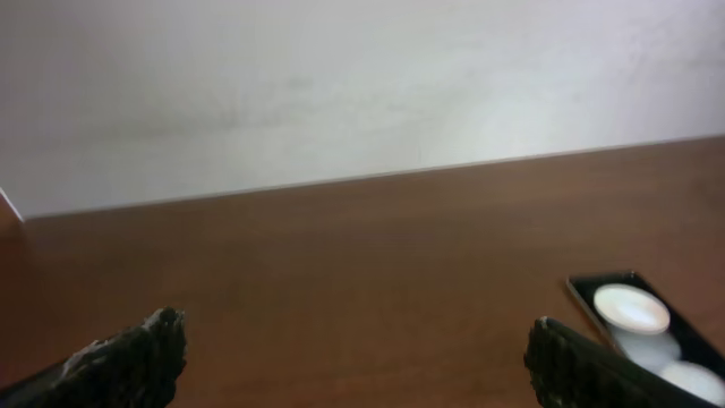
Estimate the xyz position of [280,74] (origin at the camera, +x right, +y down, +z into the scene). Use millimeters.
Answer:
(-126, -197, 555)

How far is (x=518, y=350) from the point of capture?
0.313 m

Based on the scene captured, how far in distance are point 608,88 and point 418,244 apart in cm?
44.2

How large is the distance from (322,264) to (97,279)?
28.7 cm

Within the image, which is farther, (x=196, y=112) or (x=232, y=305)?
(x=196, y=112)

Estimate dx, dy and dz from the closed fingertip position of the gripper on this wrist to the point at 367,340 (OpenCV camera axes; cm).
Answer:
(0.5, 9.2, 24.4)

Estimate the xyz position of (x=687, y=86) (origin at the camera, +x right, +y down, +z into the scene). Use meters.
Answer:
(0.547, -0.199, 0.615)

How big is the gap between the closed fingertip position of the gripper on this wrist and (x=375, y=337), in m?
0.262

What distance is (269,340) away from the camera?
351 mm

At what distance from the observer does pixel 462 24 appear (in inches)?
21.36

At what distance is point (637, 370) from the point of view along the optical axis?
6.7cm

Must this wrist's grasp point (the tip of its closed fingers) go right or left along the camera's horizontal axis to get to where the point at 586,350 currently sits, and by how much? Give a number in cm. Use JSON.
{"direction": "right", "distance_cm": 4.7}

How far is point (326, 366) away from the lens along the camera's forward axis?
319 mm

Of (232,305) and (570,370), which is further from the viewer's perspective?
(232,305)

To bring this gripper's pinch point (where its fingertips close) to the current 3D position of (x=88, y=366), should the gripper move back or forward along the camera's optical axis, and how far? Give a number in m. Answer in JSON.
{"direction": "back", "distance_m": 0.030}

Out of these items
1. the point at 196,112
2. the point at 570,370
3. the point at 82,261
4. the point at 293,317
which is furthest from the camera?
the point at 196,112

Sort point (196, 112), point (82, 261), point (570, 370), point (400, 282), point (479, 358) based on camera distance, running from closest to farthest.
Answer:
1. point (570, 370)
2. point (479, 358)
3. point (400, 282)
4. point (82, 261)
5. point (196, 112)

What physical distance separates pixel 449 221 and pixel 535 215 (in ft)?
0.378

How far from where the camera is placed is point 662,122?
2.112 ft

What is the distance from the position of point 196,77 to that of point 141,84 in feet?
0.273

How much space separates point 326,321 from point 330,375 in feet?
0.205

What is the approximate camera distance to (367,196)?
583 mm

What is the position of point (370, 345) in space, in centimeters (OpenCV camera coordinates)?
(0.7, 12.8, 33.4)

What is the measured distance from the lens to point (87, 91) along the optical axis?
54.2cm

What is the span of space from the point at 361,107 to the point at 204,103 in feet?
0.800

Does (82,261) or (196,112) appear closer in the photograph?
(82,261)

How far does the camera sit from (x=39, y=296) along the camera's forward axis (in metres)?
0.441
